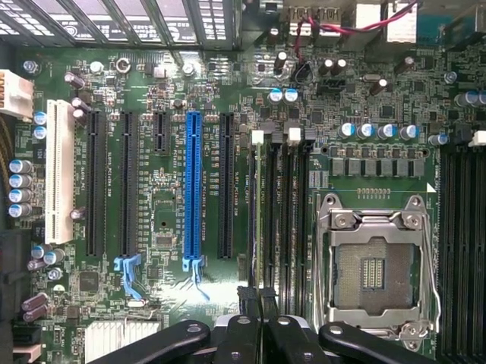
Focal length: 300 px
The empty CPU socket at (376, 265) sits 0.19 m from the camera.
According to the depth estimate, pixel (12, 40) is 0.18 m from the camera.
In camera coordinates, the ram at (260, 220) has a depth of 0.19 m.
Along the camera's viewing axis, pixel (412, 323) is 0.19 m out.
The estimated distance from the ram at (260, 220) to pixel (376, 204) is 0.08 m.
